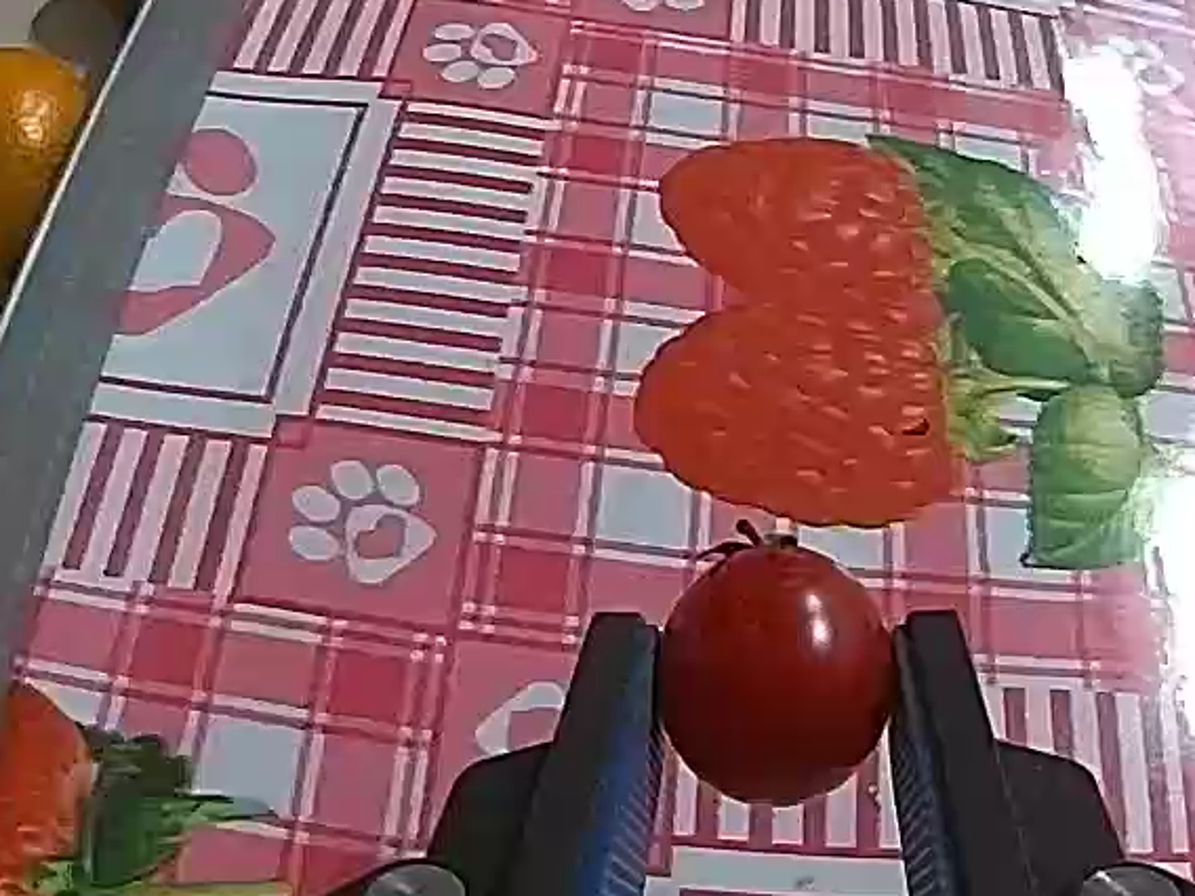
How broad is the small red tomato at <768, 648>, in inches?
0.9
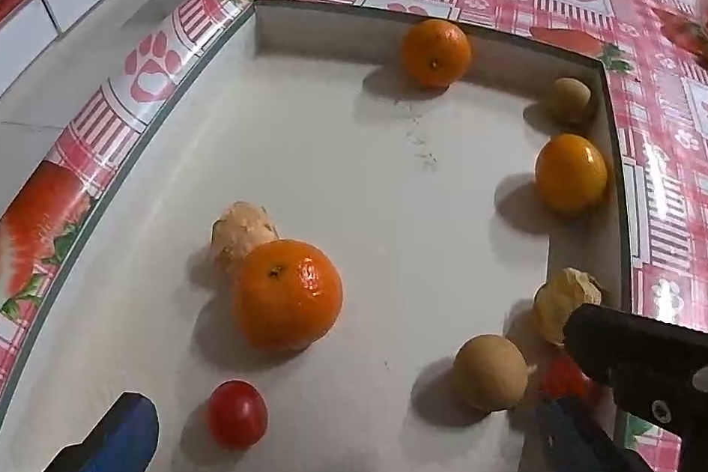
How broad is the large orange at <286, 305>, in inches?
1.5
